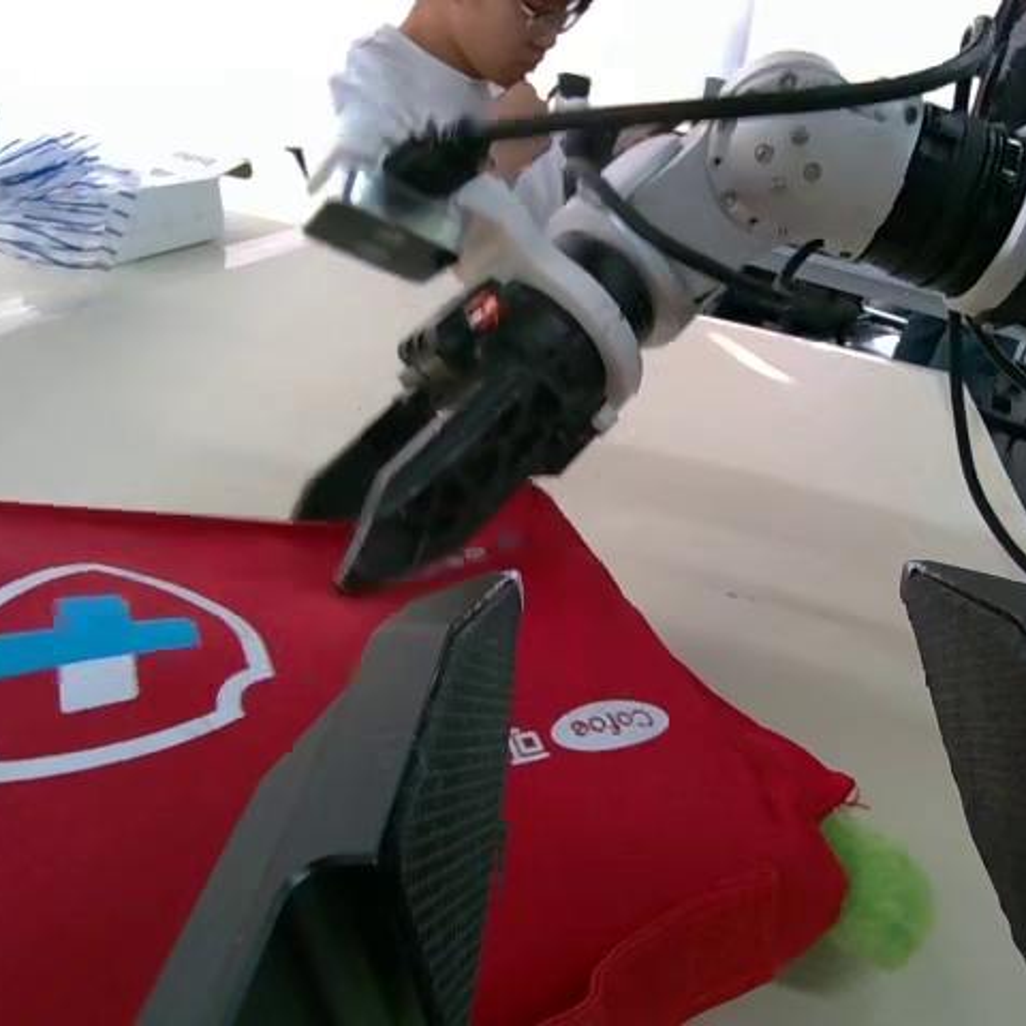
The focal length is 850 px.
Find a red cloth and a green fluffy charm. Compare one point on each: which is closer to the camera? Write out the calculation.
Red cloth: pixel (638, 903), depth: about 16.2 cm
Green fluffy charm: pixel (883, 924), depth: about 21.4 cm
Comparison: 16.2 < 21.4
Closer to the camera: red cloth
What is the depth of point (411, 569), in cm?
22.6
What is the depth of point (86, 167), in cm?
48.6
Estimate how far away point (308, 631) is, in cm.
19.6
